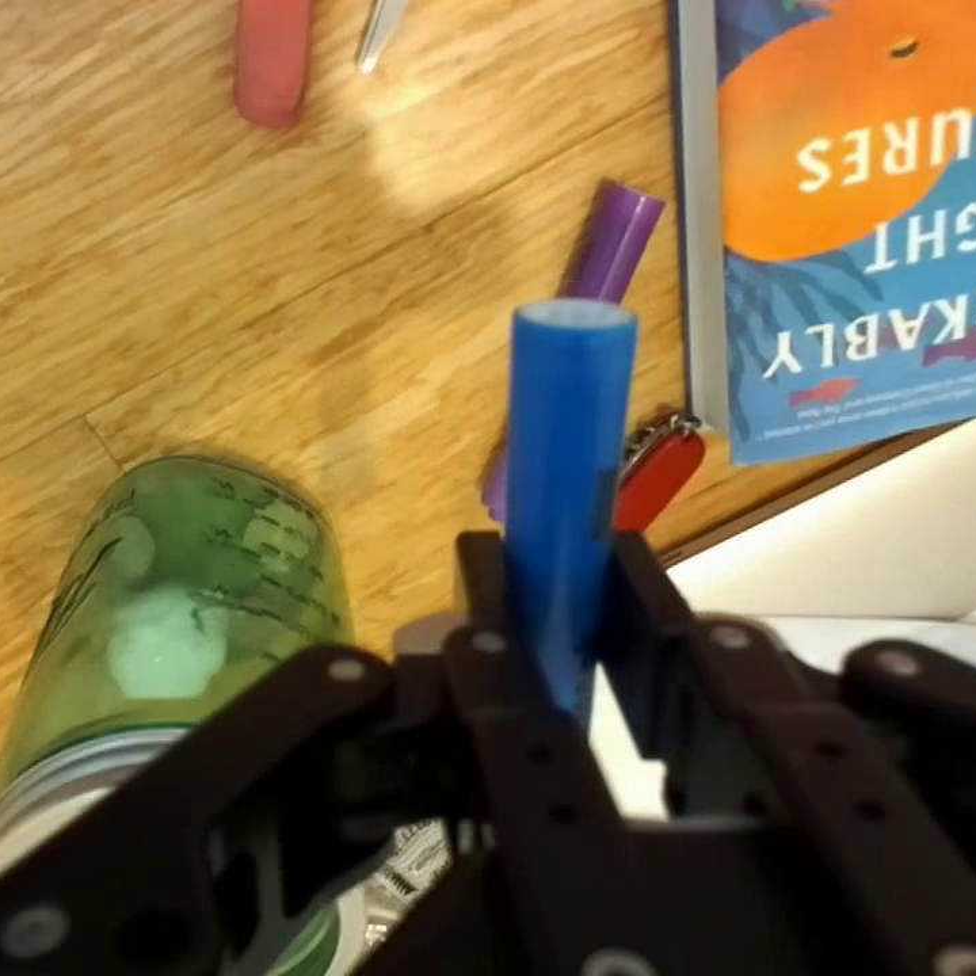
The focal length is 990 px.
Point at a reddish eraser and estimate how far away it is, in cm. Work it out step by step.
Pixel: (271, 42)
Edge pixels: (235, 64), (307, 64)
Apparent size = 307 − 235 = 72 px
Actual size ≈ 2.1 cm
Depth = focal length × actual size / apparent size = 990 × 2.1 / 72 = 28.9 cm
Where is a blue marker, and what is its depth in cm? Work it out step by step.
Pixel: (572, 340)
Edge pixels: (507, 501), (612, 513)
Apparent size = √((612 − 507)² + (513 − 501)²) = 106 px
Actual size ≈ 1.6 cm
Depth = focal length × actual size / apparent size = 990 × 1.6 / 106 = 14.9 cm
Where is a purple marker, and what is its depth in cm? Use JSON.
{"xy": [609, 252], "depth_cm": 31.0}
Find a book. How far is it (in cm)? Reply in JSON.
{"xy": [945, 153], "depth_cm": 28.7}
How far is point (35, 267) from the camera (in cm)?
31.3
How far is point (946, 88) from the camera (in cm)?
28.0
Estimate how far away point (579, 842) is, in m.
0.08
